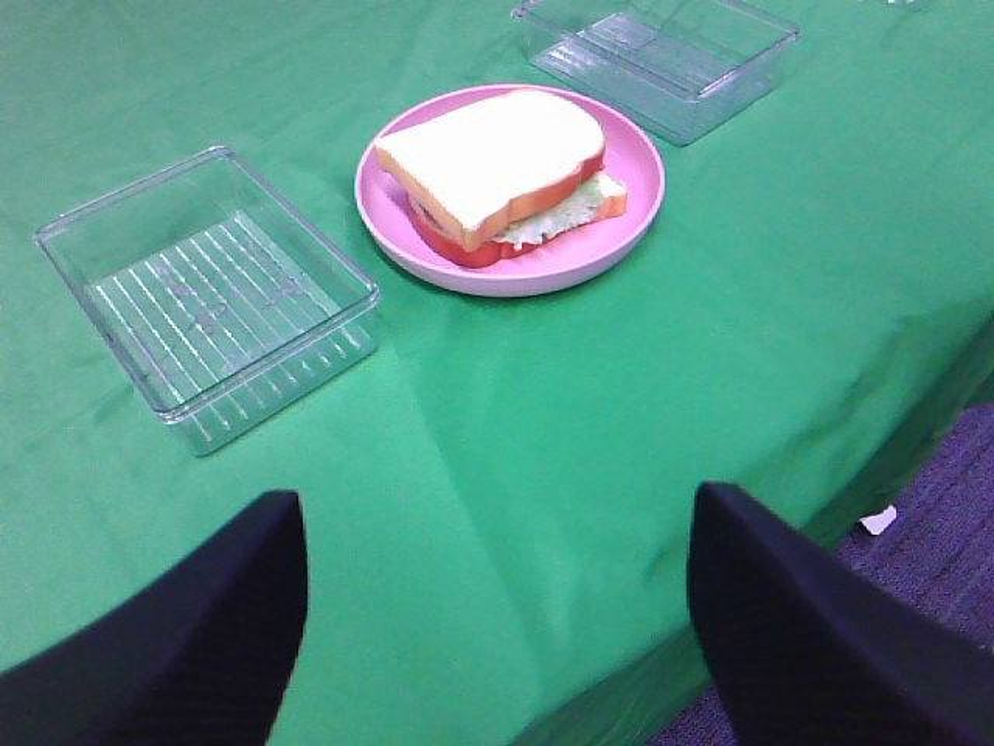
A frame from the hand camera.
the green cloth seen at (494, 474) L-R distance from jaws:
right 4 millimeters
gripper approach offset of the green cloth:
253 millimeters
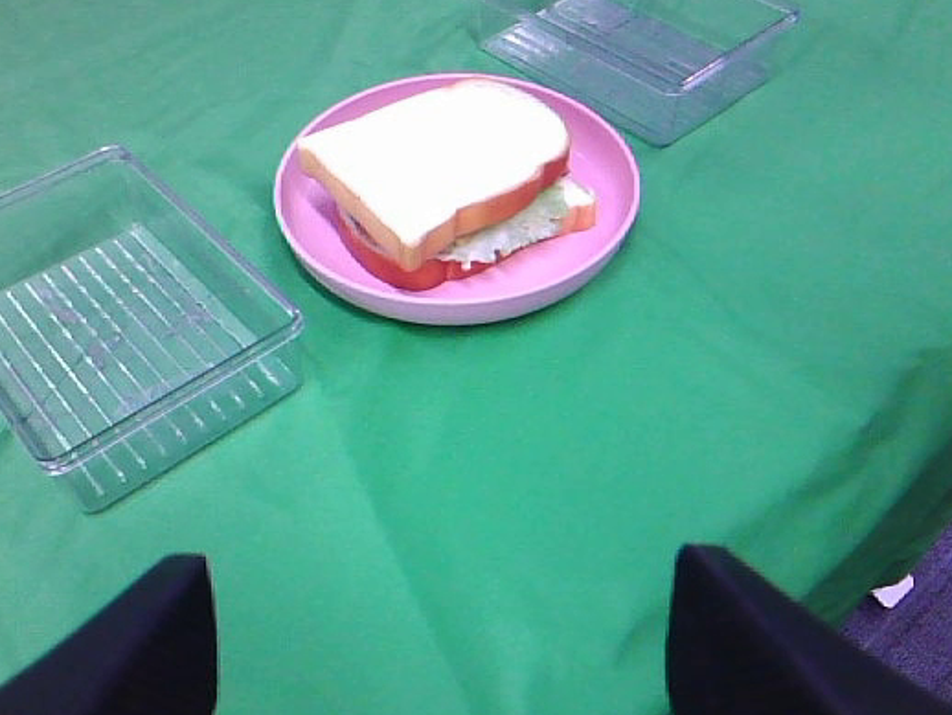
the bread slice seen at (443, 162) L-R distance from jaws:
right 9 millimeters
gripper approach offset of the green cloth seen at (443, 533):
254 millimeters
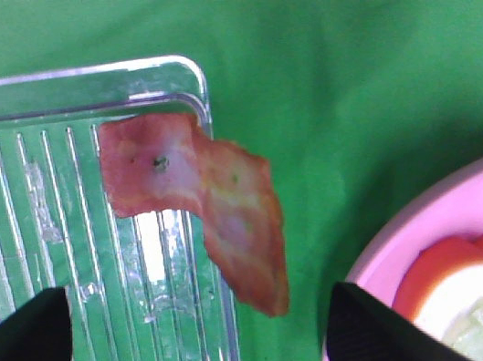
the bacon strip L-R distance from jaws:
left 14 millimeters
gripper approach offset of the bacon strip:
87 millimeters
